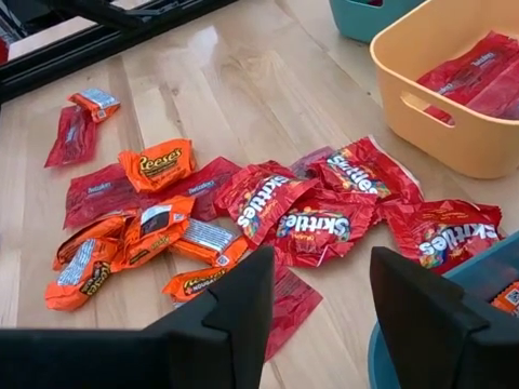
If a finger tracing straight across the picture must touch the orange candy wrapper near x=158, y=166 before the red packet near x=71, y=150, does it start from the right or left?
right
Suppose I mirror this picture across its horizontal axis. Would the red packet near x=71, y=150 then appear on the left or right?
left
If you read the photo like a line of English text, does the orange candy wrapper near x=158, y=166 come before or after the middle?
before
